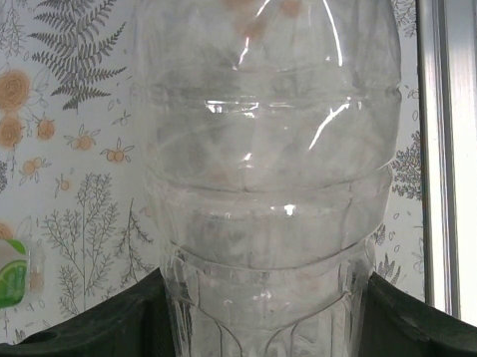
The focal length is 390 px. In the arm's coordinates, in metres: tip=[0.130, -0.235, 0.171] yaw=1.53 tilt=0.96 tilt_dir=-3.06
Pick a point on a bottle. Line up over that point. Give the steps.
Bottle: pixel (266, 226)
Where the gripper would land: (267, 265)
Offset right in the picture: about 0.012 m
Offset up in the picture: about 0.010 m
Picture right, in the arm's axes = (cos(yaw), sin(yaw)) = (cos(1.53), sin(1.53)) = (0.041, 0.999)
Picture up, in the arm's axes = (-sin(yaw), cos(yaw)) = (-0.999, 0.041)
Move = offset right * picture right + offset up * picture up = 0.012 * (0.041, 0.999) + 0.010 * (-0.999, 0.041) = (-0.009, 0.012) m
Goal = tip + move = (0.130, -0.235) + (-0.009, 0.012) = (0.121, -0.223) m
Length of the move = sqrt((-0.009)^2 + 0.012^2) = 0.015 m
Lined up before the move (within 0.02 m)? 0.015 < 0.02, so yes
